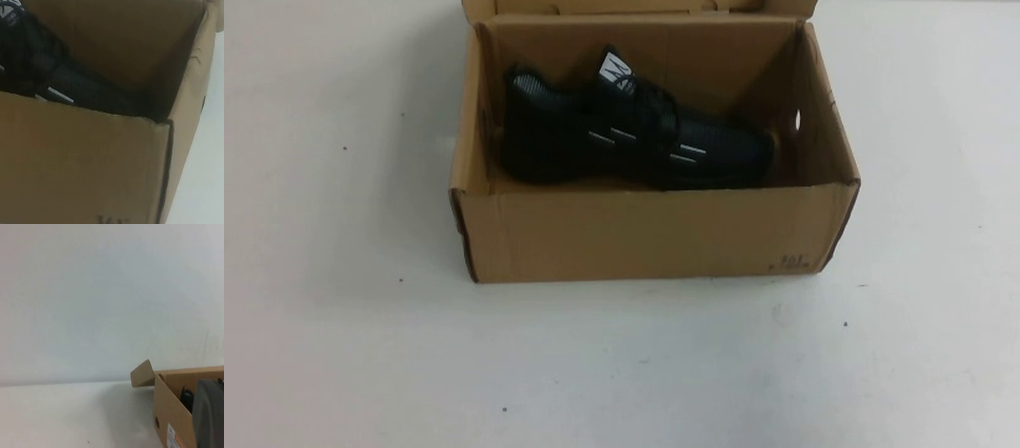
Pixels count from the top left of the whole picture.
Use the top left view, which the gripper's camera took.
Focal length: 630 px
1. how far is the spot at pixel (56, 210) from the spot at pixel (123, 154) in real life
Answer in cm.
8.1
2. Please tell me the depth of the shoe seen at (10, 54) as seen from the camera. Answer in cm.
56.5
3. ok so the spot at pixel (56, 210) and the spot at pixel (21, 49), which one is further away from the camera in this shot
spot at pixel (21, 49)
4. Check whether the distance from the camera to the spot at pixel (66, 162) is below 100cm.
yes
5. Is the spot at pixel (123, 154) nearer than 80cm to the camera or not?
yes
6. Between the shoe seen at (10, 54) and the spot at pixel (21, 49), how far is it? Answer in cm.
1.1
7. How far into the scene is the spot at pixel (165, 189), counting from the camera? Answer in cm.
44.5
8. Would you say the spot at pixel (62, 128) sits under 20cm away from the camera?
no
